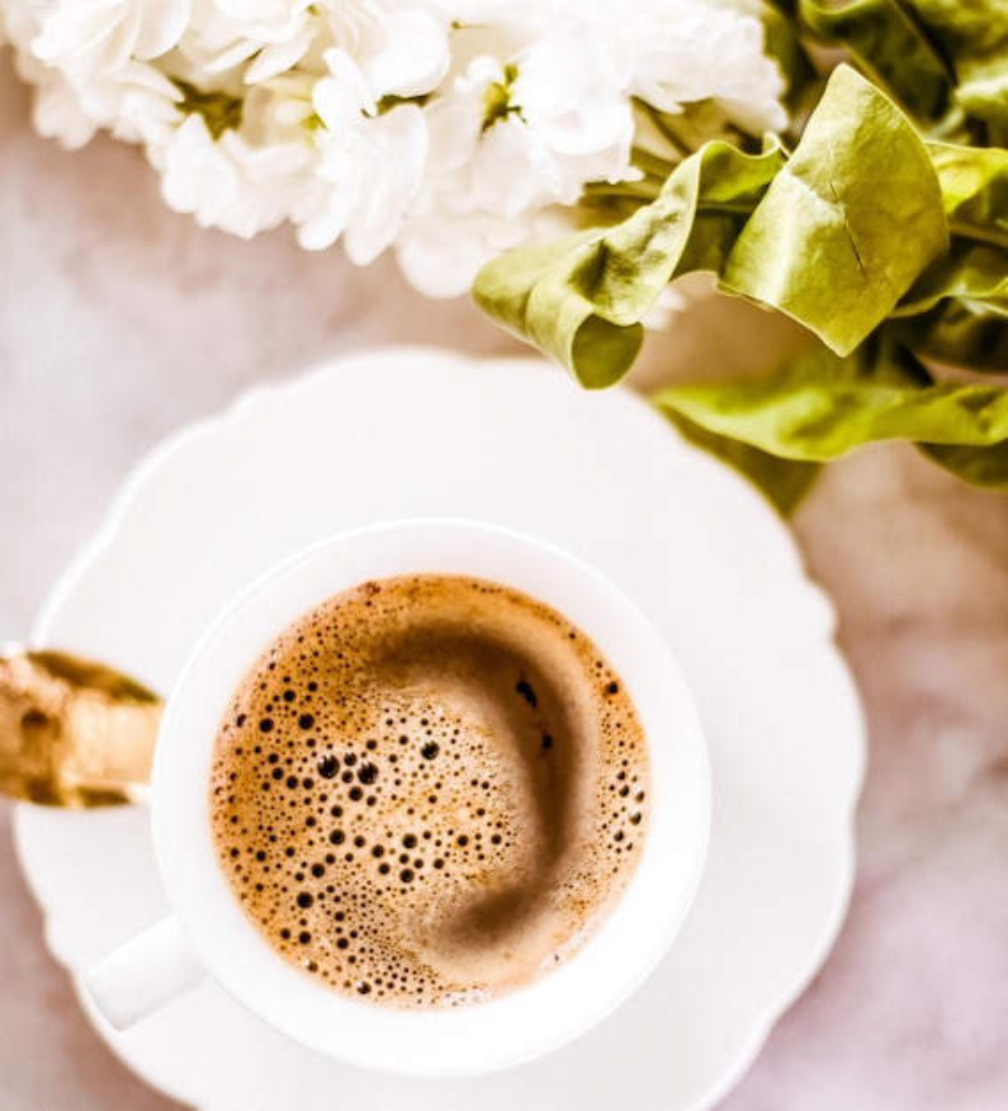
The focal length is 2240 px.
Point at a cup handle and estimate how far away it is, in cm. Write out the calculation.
Position in the image: (144, 975)
Edge pixels: (96, 1005), (190, 943)
Apparent span = sqrt((190 - 96)^2 + (1005 - 943)^2) = 113 px
True span: about 1.5 cm
Depth = focal length * true span / apparent span = 2240 * 1.5 / 113 = 29.7 cm
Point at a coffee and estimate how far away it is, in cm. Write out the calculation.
Position in the image: (428, 792)
Edge pixels: (236, 895), (623, 689)
Apparent span = sqrt((623 - 236)^2 + (895 - 689)^2) = 438 px
True span: about 6.4 cm
Depth = focal length * true span / apparent span = 2240 * 6.4 / 438 = 32.7 cm
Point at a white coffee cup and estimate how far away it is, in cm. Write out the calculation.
Position in the image: (320, 1005)
Edge pixels: (96, 1000), (677, 675)
Apparent span = sqrt((677 - 96)^2 + (1000 - 675)^2) = 666 px
True span: about 9.3 cm
Depth = focal length * true span / apparent span = 2240 * 9.3 / 666 = 31.3 cm
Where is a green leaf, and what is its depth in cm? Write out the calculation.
Position in the image: (623, 263)
Edge pixels: (517, 334), (783, 153)
Apparent span = sqrt((783 - 517)^2 + (334 - 153)^2) = 322 px
True span: about 4.2 cm
Depth = focal length * true span / apparent span = 2240 * 4.2 / 322 = 29.2 cm
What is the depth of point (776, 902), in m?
0.334
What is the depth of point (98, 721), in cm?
33.4
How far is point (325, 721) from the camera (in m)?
0.328
